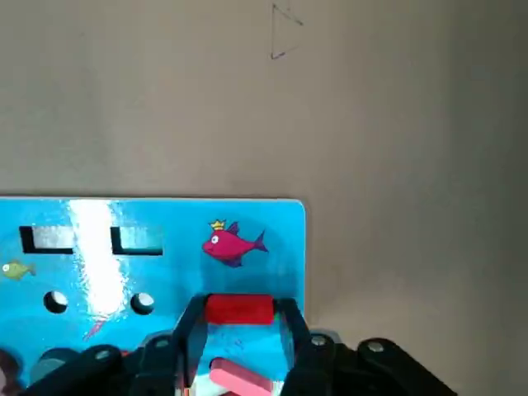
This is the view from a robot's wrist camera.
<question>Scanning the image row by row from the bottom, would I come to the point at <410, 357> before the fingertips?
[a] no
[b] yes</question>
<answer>b</answer>
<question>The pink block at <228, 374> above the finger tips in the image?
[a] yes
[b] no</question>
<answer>b</answer>
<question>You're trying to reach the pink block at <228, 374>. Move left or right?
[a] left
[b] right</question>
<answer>a</answer>
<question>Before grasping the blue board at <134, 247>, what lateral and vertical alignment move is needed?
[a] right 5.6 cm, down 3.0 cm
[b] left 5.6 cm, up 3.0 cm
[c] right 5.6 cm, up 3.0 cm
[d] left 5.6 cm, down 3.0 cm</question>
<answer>b</answer>
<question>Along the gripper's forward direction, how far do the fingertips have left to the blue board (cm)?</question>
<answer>0.6 cm</answer>
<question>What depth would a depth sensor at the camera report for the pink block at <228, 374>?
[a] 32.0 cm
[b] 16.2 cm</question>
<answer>b</answer>
